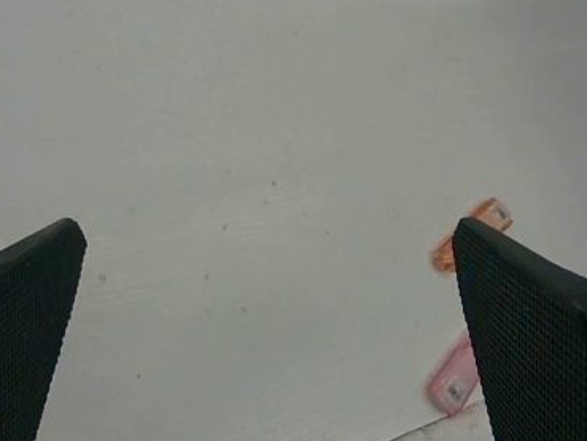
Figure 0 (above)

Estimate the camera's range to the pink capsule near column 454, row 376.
It's about 442 millimeters away.
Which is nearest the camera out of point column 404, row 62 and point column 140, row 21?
It's point column 140, row 21.
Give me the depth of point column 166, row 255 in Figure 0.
Roughly 397 millimeters from the viewpoint.
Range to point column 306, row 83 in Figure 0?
It's about 478 millimeters away.
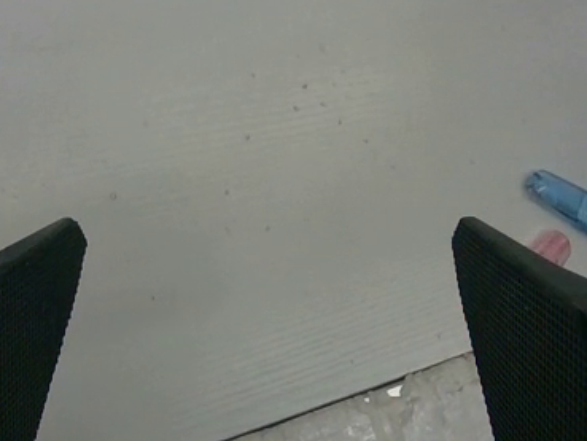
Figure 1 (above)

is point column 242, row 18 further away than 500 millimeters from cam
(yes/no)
No.
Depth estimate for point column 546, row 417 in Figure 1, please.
Approximately 105 millimeters.
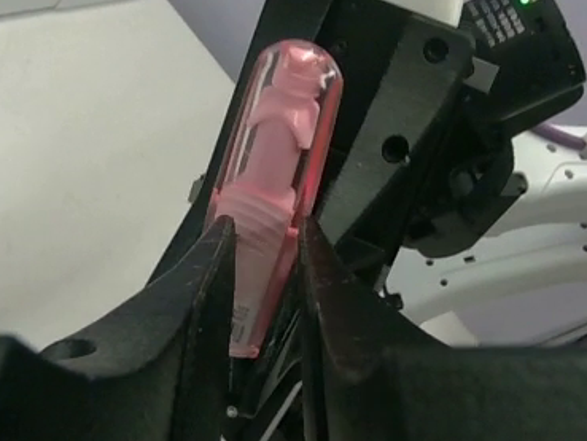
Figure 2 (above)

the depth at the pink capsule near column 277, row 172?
Around 151 millimeters.
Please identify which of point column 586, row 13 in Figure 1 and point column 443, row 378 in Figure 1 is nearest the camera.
Point column 443, row 378 in Figure 1 is closer.
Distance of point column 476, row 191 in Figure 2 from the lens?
The depth is 331 millimeters.
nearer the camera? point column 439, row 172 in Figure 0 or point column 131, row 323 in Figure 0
Point column 131, row 323 in Figure 0 sits closer.
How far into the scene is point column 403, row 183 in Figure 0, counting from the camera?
Roughly 485 millimeters.
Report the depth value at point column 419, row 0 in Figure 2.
202 millimeters or so.
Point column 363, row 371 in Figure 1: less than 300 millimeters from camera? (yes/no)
No.
